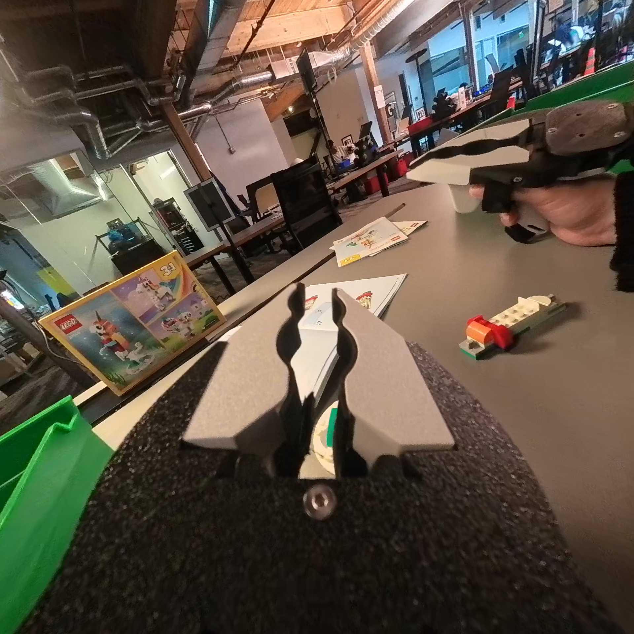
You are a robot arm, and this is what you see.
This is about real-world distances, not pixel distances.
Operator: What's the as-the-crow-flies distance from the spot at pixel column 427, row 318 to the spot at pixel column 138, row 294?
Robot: 1.3 ft
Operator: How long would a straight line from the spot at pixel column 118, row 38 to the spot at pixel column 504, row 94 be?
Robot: 16.5 ft
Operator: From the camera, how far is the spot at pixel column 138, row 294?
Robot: 1.3 ft
